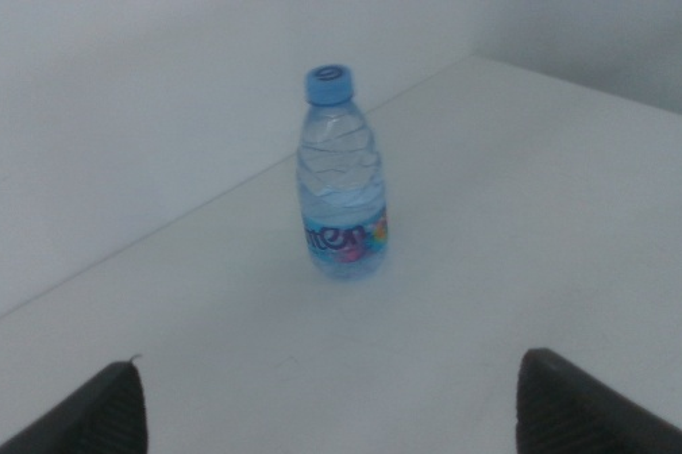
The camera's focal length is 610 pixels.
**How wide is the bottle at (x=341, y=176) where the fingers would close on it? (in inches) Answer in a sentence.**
The breadth of the bottle at (x=341, y=176) is about 2.5 inches.

